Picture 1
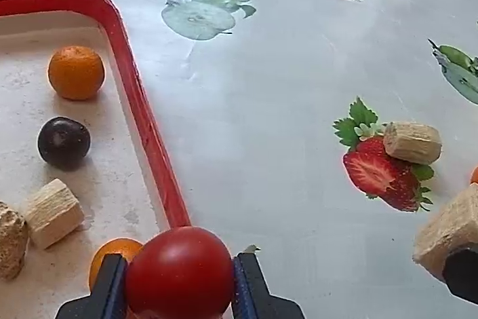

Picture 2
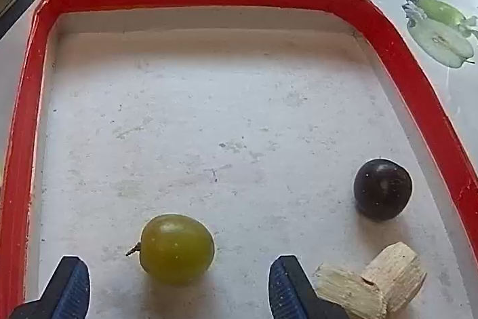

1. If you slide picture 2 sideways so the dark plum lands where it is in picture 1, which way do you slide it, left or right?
left
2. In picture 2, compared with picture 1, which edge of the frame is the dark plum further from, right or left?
left
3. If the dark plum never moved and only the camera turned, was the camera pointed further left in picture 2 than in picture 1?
yes
